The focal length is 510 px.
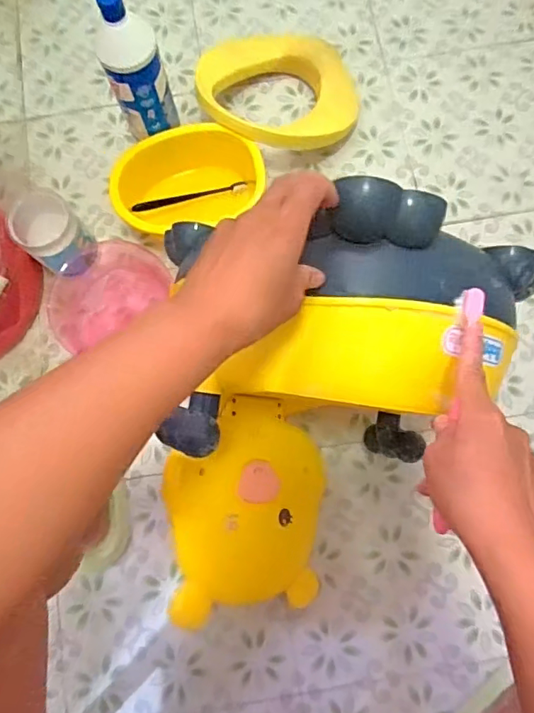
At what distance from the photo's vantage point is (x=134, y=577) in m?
0.69

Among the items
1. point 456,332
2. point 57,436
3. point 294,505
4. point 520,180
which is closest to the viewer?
point 57,436

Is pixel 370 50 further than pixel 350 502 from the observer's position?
Yes

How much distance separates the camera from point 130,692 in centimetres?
65.7

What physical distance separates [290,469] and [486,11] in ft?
2.77

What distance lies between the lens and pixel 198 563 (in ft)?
1.84

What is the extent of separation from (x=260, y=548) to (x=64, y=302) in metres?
0.46

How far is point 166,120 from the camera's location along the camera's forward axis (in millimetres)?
716

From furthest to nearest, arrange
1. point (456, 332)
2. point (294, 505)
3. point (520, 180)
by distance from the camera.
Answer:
point (520, 180)
point (294, 505)
point (456, 332)

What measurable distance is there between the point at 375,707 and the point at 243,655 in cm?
17.8

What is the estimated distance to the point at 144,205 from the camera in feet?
2.50

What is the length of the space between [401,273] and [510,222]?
19.98 inches

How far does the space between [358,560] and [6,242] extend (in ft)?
2.01

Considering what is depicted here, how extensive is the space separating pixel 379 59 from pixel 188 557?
82.6cm

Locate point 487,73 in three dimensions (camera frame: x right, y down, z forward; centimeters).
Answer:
(36.9, -47.4, 85.4)

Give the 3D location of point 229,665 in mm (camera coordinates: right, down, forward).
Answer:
(-49, 403, 666)

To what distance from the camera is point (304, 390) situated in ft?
1.31

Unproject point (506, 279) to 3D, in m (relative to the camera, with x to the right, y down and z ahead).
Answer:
(0.211, -0.068, 0.451)

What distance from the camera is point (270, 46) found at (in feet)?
2.56

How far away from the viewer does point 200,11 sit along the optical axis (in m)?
0.87

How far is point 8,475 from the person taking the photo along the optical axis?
8.83 inches

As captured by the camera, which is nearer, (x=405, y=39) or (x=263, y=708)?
(x=263, y=708)
